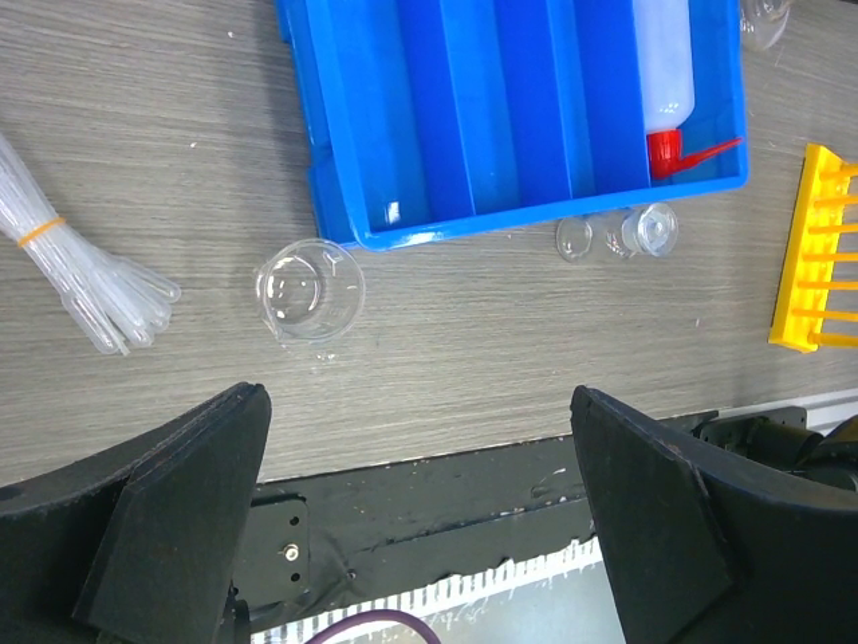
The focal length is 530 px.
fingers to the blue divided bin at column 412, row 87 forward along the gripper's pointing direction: 11.2 in
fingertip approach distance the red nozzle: 11.9 in
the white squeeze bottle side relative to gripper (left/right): right
